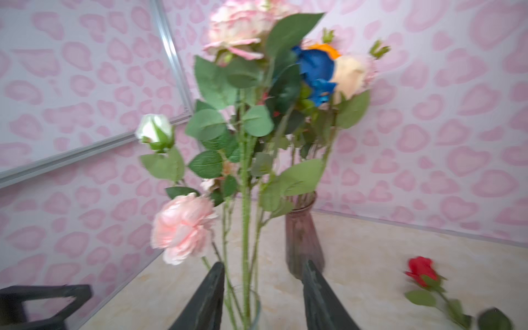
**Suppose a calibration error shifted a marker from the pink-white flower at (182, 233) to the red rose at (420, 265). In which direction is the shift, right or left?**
right

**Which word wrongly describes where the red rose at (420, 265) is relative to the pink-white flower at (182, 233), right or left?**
left

